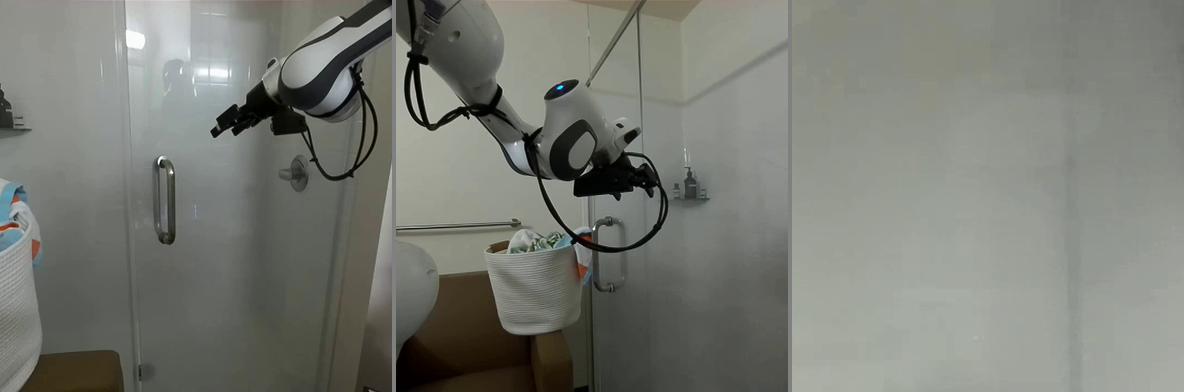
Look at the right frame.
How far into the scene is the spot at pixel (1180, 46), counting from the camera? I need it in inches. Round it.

Roughly 23 in

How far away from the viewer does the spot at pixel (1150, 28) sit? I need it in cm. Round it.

Roughly 58 cm

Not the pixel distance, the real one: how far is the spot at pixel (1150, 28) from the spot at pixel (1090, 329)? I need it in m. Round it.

Roughly 0.21 m

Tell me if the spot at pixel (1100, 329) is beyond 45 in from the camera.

No

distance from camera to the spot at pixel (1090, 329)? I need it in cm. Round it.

Roughly 56 cm

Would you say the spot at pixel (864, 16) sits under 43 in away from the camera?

Yes

